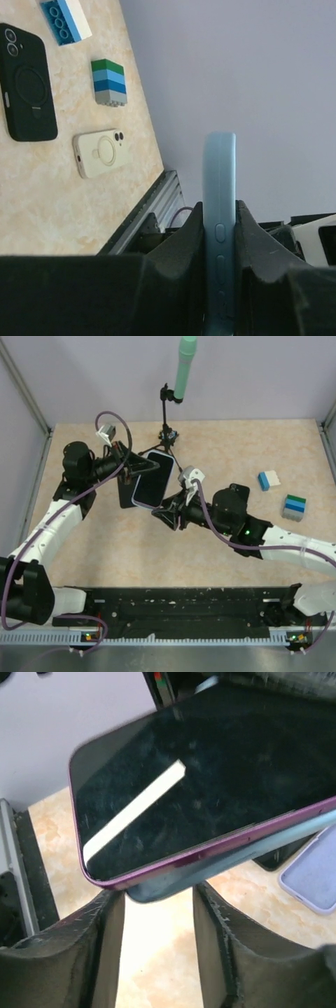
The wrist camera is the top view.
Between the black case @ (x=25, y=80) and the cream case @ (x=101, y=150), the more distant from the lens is the cream case.
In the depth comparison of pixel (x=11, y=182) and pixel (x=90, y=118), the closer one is pixel (x=11, y=182).
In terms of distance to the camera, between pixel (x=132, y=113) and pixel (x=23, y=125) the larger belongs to pixel (x=132, y=113).
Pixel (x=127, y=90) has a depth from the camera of 28.6 in.
